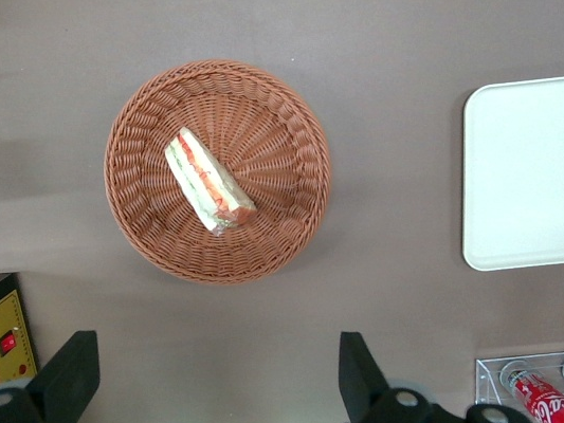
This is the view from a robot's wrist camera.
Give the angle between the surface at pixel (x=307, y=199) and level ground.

60 degrees

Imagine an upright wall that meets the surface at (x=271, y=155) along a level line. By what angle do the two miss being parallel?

89 degrees

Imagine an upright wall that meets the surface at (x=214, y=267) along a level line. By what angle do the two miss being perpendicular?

55 degrees

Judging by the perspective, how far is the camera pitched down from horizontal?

75 degrees

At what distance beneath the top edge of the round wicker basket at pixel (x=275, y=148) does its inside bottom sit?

0.045 metres

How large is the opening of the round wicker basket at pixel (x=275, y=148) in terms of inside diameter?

0.277 metres

